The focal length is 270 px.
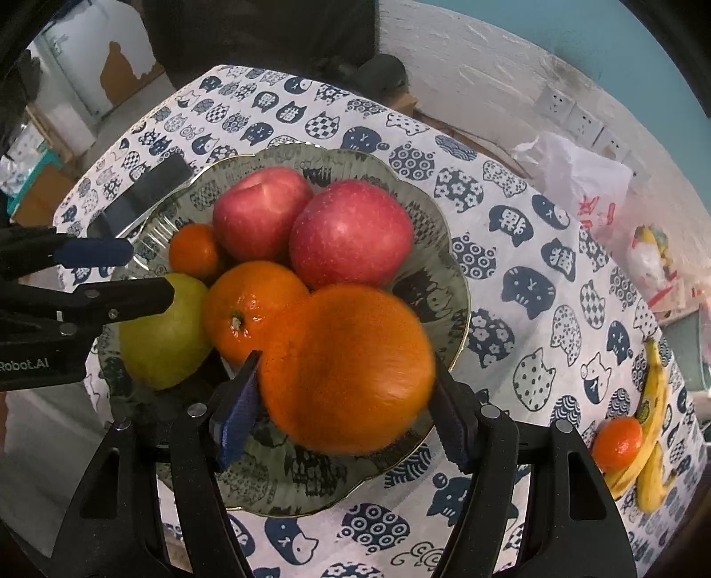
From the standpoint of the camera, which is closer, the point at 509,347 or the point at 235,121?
the point at 509,347

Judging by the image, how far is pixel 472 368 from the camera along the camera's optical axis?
0.474 feet

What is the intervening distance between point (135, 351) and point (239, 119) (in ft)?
0.961

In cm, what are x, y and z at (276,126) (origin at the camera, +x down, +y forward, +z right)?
(-18.3, 26.5, -7.6)

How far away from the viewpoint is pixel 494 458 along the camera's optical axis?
54mm

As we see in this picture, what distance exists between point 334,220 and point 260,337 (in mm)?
69

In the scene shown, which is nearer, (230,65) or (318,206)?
(318,206)

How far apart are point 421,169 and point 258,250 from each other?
5.86 inches

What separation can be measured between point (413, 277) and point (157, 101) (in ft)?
6.343

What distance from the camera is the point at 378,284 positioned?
0.144m

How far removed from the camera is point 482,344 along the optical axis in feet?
0.492

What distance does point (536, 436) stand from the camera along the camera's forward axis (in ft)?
0.205

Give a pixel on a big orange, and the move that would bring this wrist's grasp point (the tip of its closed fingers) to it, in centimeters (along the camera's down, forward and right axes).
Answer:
(346,369), offset (-1.2, -4.9, 0.0)

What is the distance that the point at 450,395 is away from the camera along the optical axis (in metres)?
0.083

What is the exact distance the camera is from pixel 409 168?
0.703 ft

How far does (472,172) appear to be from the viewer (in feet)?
0.654

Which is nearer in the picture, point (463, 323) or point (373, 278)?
point (463, 323)

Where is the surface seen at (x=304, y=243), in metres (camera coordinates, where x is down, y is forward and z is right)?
(-0.023, 0.142, -0.020)
